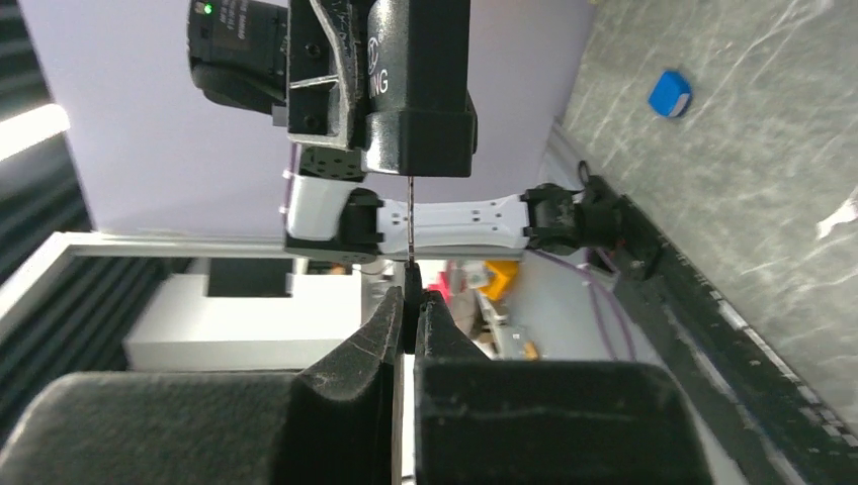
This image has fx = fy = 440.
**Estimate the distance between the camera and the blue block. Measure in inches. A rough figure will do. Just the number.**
20

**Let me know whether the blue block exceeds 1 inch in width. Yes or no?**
yes

